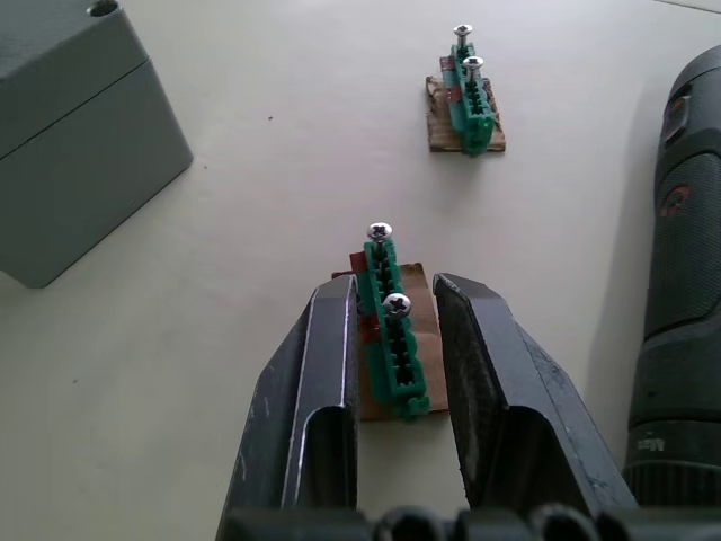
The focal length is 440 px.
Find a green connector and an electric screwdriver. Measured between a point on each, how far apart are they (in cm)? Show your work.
Green connector: at (397, 371), depth ≈ 10.2 cm
Electric screwdriver: at (674, 419), depth ≈ 8.7 cm
Offset across the image ≈ 5.6 cm
Depth offset = 10.2 - 8.7 = 1.5 cm
Straight-line distance = √(offset across the image² + depth offset²) = √(5.6² + 1.5²) = 5.8 cm
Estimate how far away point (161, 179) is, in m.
0.16
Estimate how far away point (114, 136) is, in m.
0.13
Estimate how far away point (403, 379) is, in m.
0.10
